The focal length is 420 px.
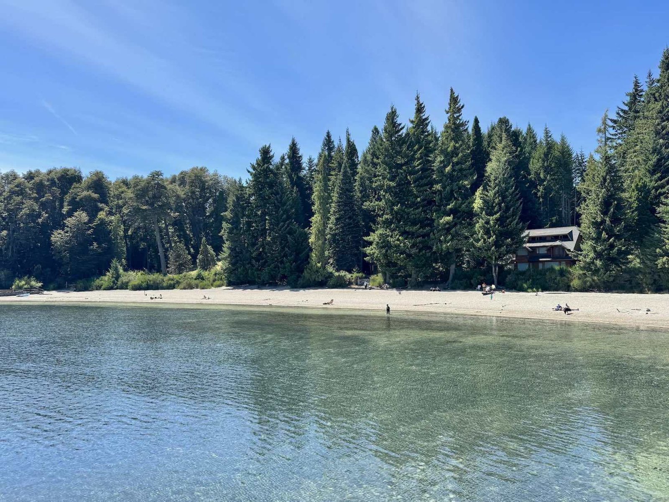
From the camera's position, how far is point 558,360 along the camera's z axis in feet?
73.8

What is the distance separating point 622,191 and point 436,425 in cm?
4724

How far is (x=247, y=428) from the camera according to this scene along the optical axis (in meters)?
14.0

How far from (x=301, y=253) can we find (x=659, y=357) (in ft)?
159

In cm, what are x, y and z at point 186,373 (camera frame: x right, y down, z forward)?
(-761, 630, 2133)

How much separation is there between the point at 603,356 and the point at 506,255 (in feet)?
95.3

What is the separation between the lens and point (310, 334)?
106 ft

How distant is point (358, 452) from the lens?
1189 cm

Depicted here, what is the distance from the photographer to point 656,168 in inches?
2026

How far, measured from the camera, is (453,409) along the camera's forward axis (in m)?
15.2

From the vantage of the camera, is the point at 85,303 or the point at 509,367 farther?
the point at 85,303

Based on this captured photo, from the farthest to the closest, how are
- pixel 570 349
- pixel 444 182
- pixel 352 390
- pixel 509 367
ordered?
pixel 444 182, pixel 570 349, pixel 509 367, pixel 352 390

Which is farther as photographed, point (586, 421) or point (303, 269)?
point (303, 269)

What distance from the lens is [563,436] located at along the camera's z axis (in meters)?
12.8

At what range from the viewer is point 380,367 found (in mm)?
21547

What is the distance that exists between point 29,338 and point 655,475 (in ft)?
128

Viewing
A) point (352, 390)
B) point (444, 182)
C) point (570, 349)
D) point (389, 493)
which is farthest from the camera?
point (444, 182)

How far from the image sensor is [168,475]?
35.7ft

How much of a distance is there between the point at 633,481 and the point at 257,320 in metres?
34.0

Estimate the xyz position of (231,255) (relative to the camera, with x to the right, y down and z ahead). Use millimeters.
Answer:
(-16683, 708, 67000)

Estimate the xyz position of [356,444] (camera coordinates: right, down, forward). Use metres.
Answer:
(0.64, 5.78, 12.42)

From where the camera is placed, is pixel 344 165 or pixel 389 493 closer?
pixel 389 493

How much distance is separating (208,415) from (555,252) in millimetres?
57894
